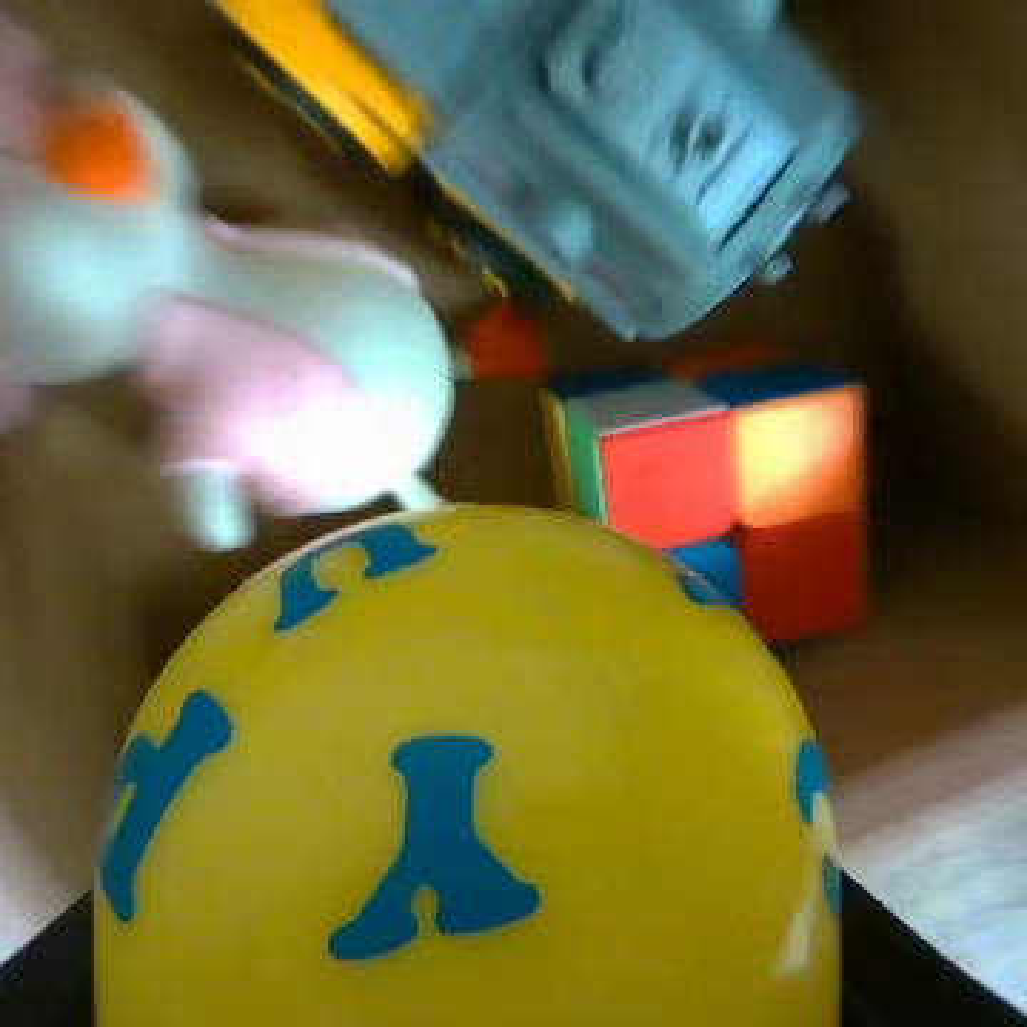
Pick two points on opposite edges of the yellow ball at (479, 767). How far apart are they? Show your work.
Real span ≈ 5.0 cm
Opposite edges: (121, 767), (820, 767)
Span in the image = 820 − 121 = 699 px
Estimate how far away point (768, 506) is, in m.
0.17
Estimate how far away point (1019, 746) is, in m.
0.14
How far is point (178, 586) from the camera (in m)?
0.22
